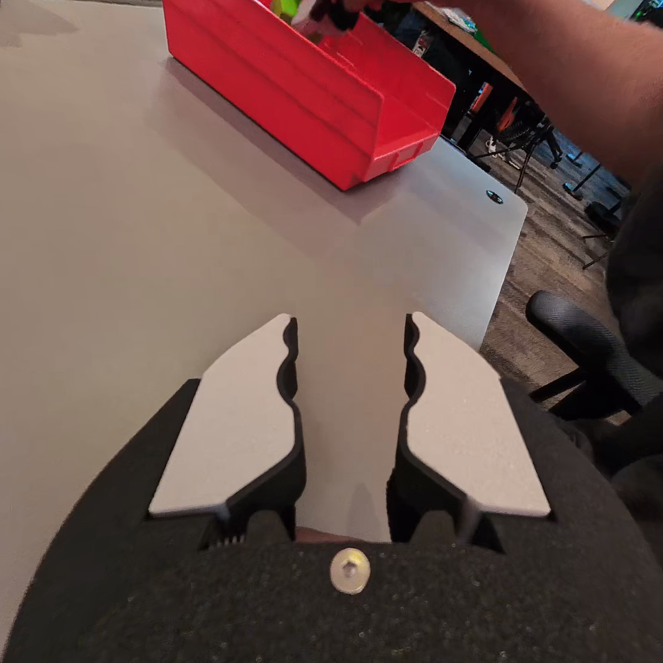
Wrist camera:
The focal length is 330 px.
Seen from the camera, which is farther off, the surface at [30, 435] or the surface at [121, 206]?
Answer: The surface at [121, 206].
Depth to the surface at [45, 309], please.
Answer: Approximately 19.9 cm.
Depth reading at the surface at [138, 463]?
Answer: Approximately 7.1 cm.
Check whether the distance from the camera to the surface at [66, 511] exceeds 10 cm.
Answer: Yes.
